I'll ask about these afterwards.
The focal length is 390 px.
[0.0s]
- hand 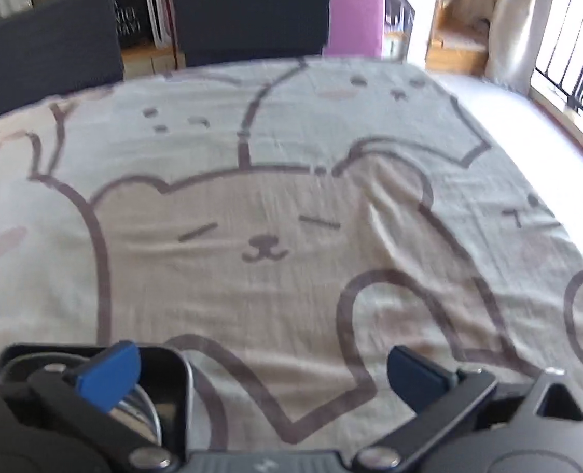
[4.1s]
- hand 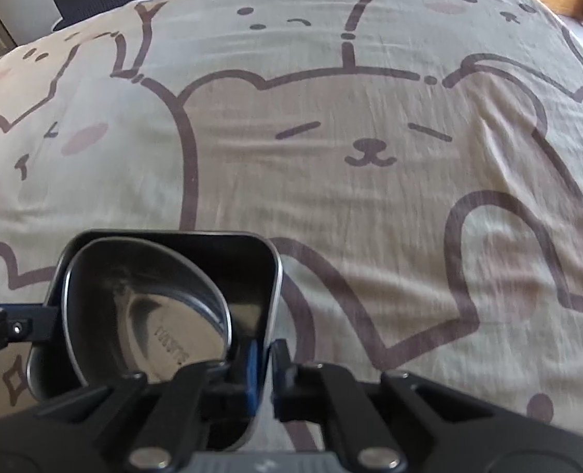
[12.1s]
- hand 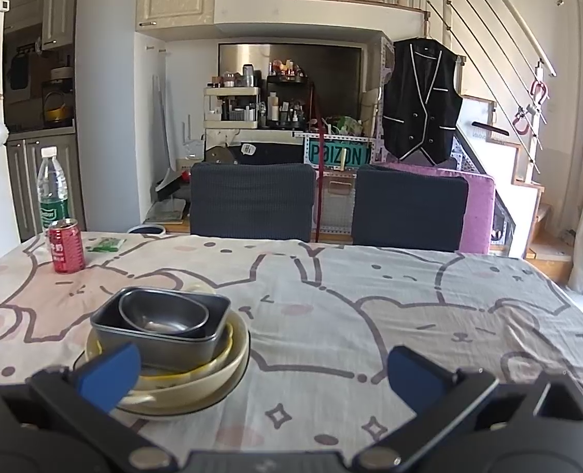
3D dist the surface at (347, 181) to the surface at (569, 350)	184.0 cm
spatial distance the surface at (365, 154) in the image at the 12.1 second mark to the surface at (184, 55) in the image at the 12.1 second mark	143.1 cm
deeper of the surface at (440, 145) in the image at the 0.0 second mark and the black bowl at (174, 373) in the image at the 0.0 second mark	The surface at (440, 145) in the image at the 0.0 second mark
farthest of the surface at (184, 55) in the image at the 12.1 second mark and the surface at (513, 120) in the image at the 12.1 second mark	The surface at (184, 55) in the image at the 12.1 second mark
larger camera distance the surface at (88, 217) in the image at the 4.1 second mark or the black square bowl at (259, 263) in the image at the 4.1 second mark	The surface at (88, 217) in the image at the 4.1 second mark
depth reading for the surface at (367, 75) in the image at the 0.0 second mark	50.3 cm
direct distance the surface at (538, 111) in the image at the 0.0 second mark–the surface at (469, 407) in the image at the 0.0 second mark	265.9 cm
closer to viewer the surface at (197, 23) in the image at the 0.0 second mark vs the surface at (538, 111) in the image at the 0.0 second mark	The surface at (197, 23) in the image at the 0.0 second mark
